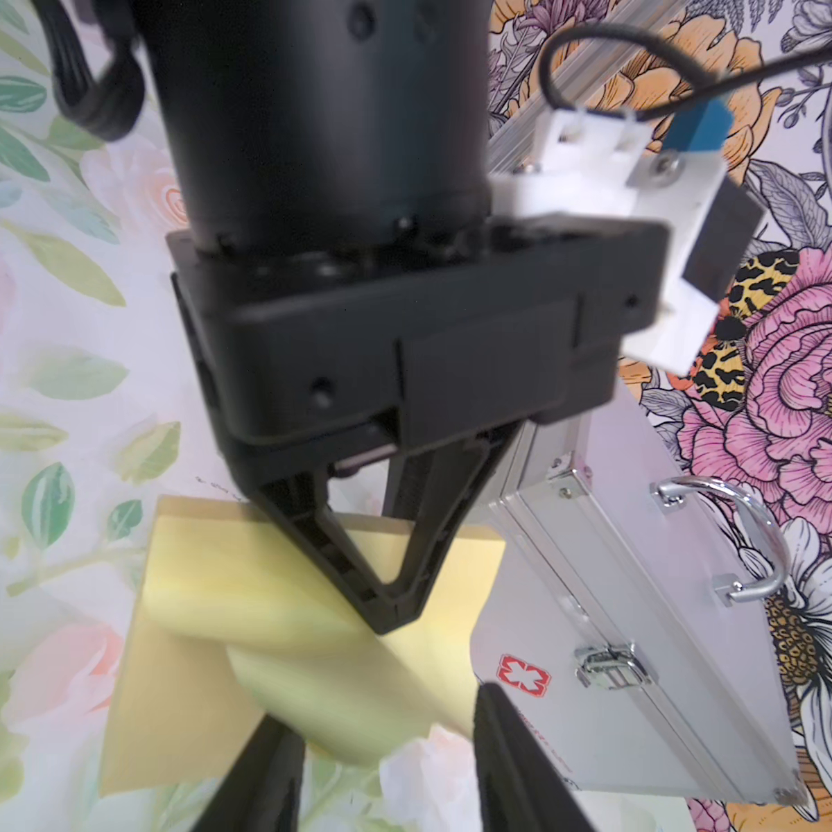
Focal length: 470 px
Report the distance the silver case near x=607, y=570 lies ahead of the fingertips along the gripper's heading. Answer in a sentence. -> Measured along the approach axis, the fingertips are short of the silver case near x=607, y=570 by 131 mm.
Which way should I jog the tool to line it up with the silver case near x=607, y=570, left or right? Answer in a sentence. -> The lateral correction needed for the silver case near x=607, y=570 is to the right.
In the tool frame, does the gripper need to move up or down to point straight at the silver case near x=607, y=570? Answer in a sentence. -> For pointing at the silver case near x=607, y=570, the required vertical shift in the gripper's own frame is down.
